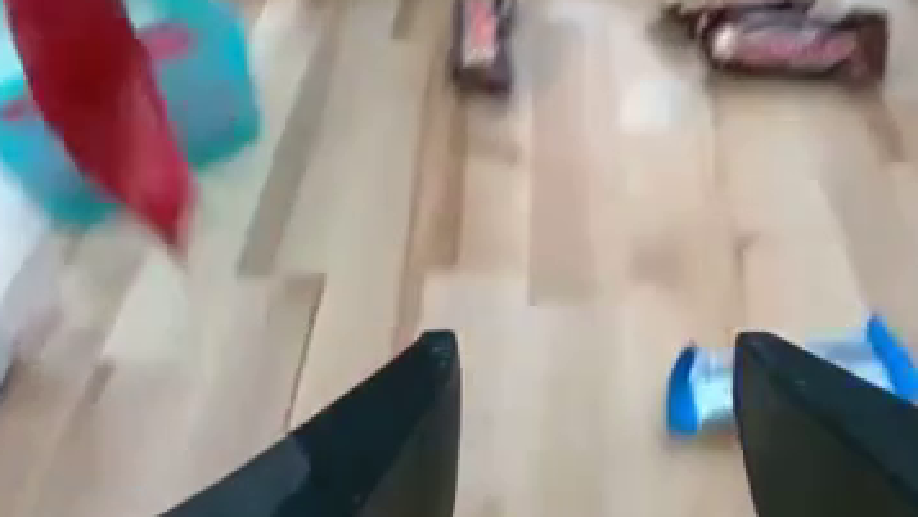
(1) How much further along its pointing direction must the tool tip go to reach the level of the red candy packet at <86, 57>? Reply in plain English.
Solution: 0.078m in the pointing direction.
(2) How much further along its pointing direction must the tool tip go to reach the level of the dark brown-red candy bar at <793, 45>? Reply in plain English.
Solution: 0.336m in the pointing direction.
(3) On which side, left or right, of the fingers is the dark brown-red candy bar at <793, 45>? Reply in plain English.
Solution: Right.
